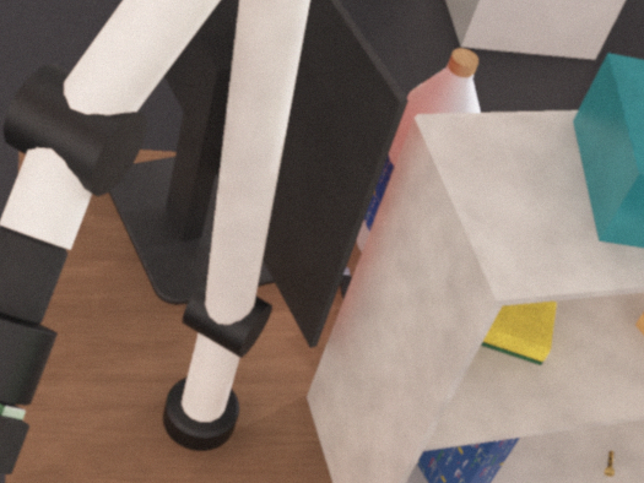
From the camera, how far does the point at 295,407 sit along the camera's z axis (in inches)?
50.45

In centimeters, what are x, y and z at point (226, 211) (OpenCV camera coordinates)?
(-7.6, -2.4, 93.2)

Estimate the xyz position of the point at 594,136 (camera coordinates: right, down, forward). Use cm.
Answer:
(22.9, -8.8, 97.0)

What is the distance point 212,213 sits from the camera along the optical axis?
1428 mm

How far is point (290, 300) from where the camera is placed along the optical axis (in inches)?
47.60

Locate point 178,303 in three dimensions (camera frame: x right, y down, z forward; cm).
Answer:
(-16.3, 7.1, 133.4)

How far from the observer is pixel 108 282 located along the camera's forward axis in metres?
1.34

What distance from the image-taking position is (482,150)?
3.192ft

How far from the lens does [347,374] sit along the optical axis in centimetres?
116.8

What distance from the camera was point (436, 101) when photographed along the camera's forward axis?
1269 mm

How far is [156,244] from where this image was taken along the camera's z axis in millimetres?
1377

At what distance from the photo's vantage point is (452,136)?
0.97 metres
